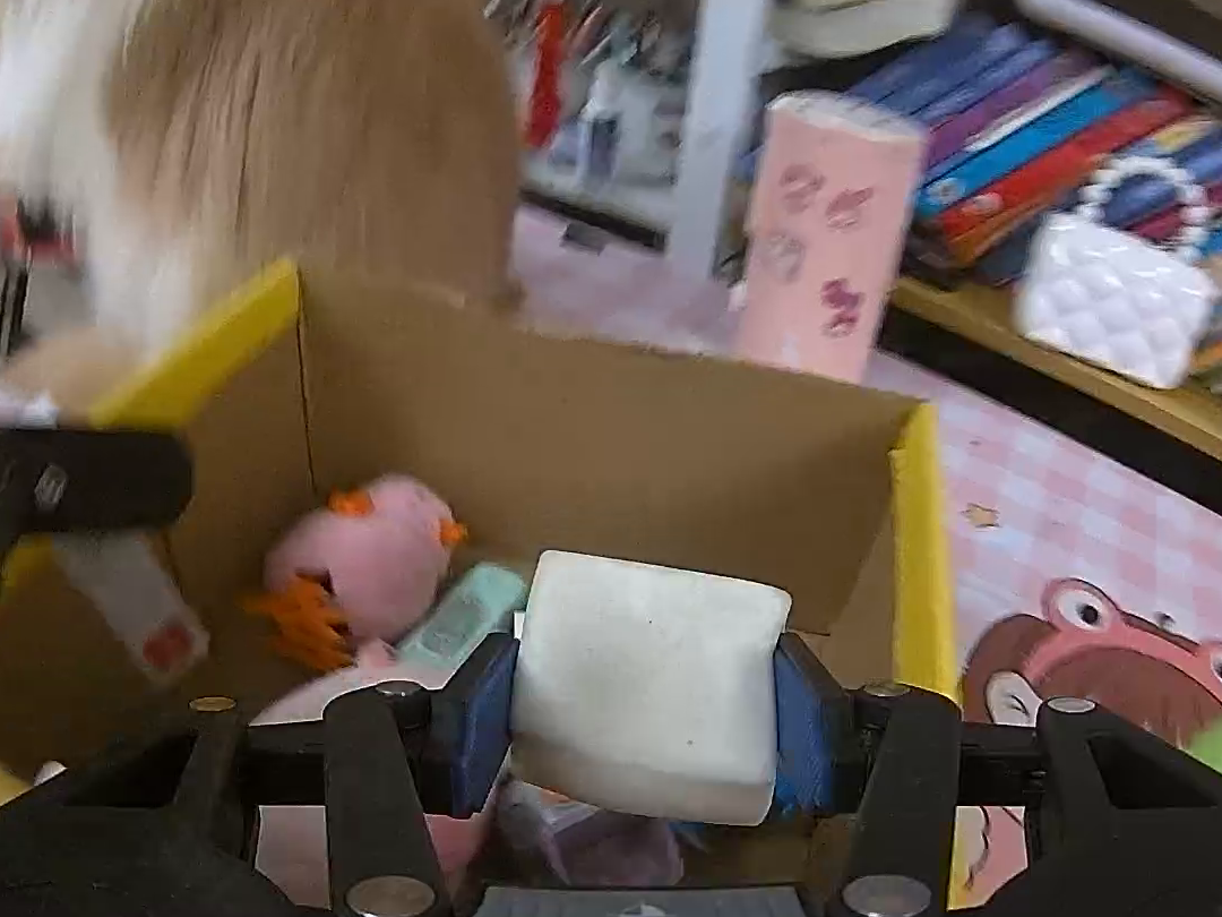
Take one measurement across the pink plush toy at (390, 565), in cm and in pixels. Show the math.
Actual size ≈ 5.5 cm
Edge pixels: (309, 515), (437, 594)
Apparent size = sqrt((437 - 309)^2 + (594 - 515)^2) = 150 px
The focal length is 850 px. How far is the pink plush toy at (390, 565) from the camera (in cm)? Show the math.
Depth = focal length * actual size / apparent size = 850 * 5.5 / 150 = 31.2 cm
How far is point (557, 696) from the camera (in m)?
0.131
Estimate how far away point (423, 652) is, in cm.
28.5
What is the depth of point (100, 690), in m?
0.215
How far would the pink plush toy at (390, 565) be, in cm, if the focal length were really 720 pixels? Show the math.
Depth = focal length * actual size / apparent size = 720 * 5.5 / 150 = 26.4 cm
